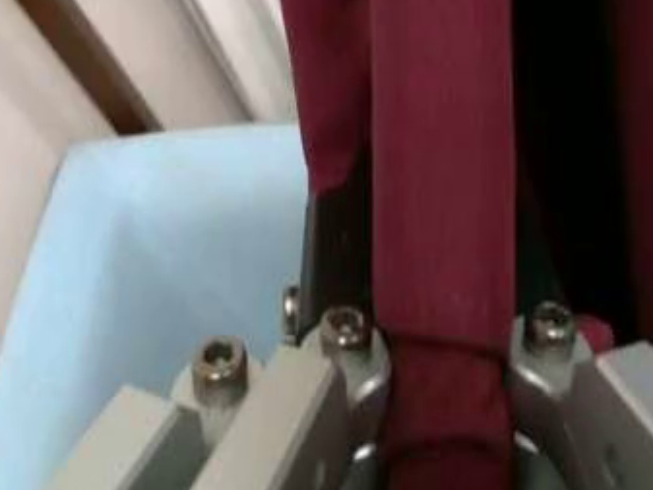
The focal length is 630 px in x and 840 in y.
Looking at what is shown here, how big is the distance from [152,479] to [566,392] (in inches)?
2.32

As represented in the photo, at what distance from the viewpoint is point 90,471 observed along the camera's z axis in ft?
0.25

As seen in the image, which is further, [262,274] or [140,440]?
[262,274]

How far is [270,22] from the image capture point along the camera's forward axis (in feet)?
4.06

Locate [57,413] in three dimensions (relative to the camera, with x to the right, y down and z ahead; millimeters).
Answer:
(-248, 116, 594)

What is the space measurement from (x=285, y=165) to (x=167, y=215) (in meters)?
0.14

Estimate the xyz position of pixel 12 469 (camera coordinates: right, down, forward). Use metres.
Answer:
(-0.277, 0.148, 0.571)

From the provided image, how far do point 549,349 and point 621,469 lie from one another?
2.1 centimetres

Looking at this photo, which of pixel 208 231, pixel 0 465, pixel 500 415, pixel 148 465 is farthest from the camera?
pixel 208 231

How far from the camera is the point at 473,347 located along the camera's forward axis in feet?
0.33

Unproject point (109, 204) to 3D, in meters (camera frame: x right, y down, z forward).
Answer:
(-0.239, -0.035, 0.699)

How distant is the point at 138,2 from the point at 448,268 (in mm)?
1172

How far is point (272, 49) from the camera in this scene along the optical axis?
4.297ft

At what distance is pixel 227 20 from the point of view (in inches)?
49.60

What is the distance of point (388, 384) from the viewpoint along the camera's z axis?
0.10 m

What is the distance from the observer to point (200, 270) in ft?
2.44

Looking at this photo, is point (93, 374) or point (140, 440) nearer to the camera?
point (140, 440)

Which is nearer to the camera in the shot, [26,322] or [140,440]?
[140,440]

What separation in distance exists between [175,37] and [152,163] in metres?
0.60

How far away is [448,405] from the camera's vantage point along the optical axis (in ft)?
0.32

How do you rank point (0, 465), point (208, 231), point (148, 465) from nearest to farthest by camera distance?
point (148, 465), point (0, 465), point (208, 231)

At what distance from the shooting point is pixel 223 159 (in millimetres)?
714

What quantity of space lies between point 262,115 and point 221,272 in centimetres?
71.3
